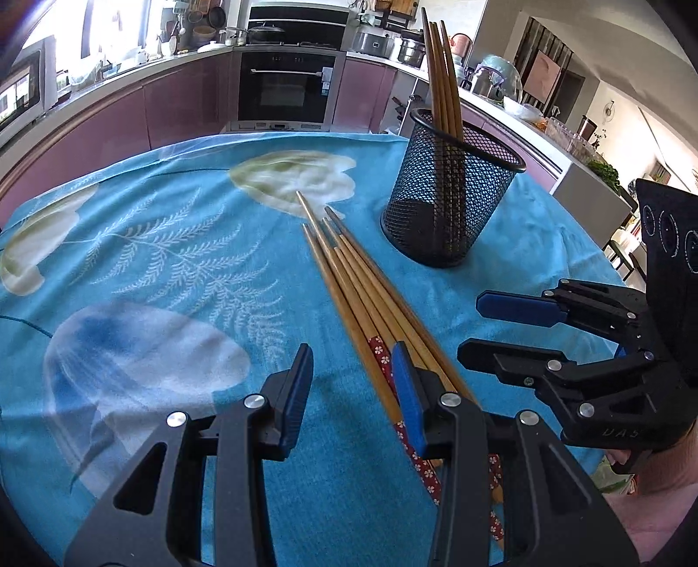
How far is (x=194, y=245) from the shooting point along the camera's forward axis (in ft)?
0.544

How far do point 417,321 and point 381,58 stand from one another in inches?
98.60

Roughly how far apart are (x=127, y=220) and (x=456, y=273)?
0.276 m

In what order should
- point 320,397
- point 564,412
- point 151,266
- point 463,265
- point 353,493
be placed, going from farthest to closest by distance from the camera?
point 463,265 > point 151,266 > point 320,397 > point 353,493 > point 564,412

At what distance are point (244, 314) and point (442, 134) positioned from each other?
15.5 centimetres

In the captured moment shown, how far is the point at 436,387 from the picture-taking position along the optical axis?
0.087m

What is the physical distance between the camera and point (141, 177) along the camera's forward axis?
0.649 feet

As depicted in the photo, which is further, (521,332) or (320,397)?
(521,332)

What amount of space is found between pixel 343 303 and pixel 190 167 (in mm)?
213

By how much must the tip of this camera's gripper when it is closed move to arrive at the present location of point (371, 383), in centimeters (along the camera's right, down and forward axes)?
(1.1, 1.9, 0.3)

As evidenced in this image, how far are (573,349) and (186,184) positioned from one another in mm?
387

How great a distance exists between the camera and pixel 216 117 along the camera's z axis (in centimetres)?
157.0

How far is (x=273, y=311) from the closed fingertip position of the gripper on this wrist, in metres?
0.052

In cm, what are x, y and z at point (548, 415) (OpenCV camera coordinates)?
(13.8, 9.4, 13.3)

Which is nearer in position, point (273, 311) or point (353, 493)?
point (353, 493)

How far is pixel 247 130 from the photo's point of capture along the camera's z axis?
1.981m

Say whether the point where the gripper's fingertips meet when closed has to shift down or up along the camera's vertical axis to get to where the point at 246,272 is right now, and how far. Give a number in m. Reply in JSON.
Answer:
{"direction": "up", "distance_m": 0.040}

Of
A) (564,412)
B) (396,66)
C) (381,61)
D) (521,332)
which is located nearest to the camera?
(564,412)

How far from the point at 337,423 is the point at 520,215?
0.343m

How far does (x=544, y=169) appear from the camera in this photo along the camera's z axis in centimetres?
56.9

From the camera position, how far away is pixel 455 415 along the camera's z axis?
6.9 cm

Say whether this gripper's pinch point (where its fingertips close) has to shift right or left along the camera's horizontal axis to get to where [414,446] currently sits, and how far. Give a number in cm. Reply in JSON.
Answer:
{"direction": "right", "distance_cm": 2.0}

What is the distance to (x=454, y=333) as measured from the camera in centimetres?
16.6

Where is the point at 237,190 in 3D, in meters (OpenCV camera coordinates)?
(-0.101, -0.080, 0.212)

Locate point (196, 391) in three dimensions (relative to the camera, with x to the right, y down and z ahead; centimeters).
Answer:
(-7.7, 5.4, 10.9)

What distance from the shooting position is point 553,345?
17.4 centimetres
